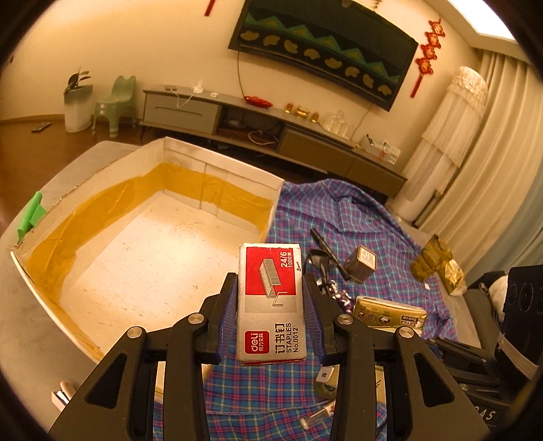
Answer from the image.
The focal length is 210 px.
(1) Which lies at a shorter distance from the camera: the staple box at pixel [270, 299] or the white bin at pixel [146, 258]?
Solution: The staple box
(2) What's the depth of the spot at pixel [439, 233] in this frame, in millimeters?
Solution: Around 1559 millimeters
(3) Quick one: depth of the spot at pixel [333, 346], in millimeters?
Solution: Around 66 millimeters
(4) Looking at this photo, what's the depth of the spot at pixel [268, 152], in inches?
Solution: Around 58.2 inches
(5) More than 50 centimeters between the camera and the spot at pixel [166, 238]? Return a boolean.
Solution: False
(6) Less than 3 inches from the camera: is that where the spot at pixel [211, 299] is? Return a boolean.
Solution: False
